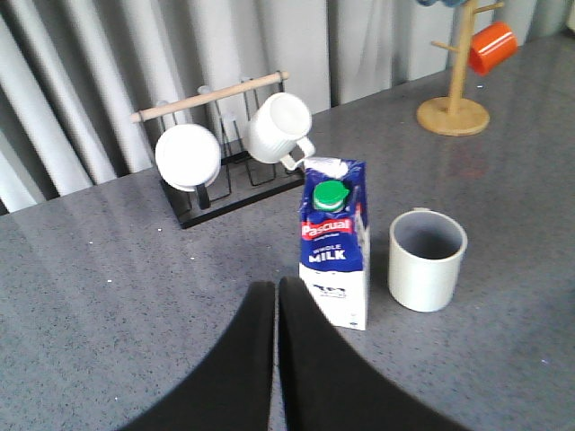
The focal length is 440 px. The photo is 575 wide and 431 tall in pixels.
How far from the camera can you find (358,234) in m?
0.44

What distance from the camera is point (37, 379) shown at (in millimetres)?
515

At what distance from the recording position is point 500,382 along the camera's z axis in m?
0.47

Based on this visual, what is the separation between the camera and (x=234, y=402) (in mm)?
64

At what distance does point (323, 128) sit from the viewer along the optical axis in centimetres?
88.2

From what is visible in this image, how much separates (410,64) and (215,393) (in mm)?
983

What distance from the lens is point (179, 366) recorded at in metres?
0.51

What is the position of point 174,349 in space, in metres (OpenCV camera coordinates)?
(-0.136, 0.185, 0.531)

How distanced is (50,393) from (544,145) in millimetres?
820

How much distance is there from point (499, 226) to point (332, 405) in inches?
25.39

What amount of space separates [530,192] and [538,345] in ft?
0.88

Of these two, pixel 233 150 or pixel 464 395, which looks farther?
pixel 233 150

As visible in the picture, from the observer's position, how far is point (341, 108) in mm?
936

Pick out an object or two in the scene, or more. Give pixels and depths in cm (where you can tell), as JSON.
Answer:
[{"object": "milk", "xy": [334, 241], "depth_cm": 44.1}, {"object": "cup", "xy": [427, 260]}]

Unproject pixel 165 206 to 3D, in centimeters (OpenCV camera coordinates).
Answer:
(-20.4, 1.9, 73.7)

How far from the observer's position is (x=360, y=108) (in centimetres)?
93.0

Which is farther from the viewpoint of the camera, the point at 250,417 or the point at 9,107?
the point at 9,107

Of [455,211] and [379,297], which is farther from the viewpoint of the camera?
[455,211]
